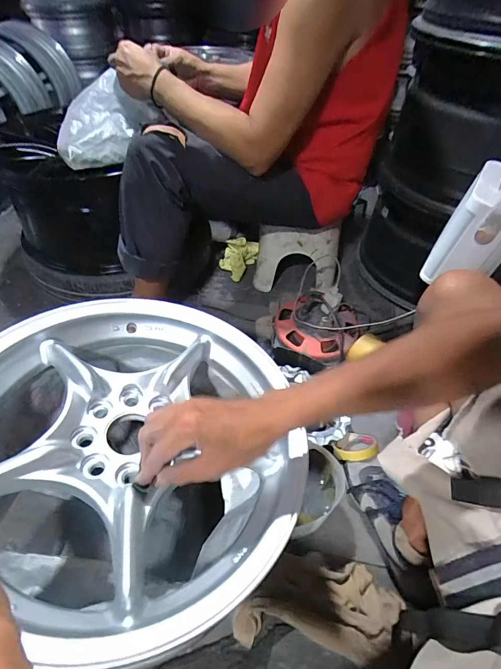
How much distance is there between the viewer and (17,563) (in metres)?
0.417

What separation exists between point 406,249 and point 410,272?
0.067 metres

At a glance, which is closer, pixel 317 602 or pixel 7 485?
pixel 7 485

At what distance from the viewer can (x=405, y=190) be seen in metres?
0.834

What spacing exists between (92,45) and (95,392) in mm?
1960

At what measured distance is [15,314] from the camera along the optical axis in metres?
0.982

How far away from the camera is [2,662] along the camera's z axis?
0.207 m

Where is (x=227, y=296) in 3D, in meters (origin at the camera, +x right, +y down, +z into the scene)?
(-0.067, -0.110, 1.042)

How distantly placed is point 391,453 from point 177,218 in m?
0.563

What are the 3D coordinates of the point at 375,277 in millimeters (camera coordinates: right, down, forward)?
(375, -169, 1075)

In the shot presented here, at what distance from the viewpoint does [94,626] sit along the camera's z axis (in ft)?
0.950

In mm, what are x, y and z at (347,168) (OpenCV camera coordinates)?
(207, -353, 768)

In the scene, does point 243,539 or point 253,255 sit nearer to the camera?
point 243,539

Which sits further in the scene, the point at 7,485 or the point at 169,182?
the point at 169,182

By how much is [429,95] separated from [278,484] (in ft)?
2.520

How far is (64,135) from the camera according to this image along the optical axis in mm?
701

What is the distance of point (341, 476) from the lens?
0.610 meters

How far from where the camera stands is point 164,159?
2.045 feet

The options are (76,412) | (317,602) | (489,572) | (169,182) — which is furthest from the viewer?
(169,182)

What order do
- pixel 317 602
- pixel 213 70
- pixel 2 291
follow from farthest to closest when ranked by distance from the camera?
pixel 2 291 > pixel 213 70 > pixel 317 602

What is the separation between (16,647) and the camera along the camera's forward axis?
0.714 ft

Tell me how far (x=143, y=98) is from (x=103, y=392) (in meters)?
0.593

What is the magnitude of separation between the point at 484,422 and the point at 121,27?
243.4 centimetres
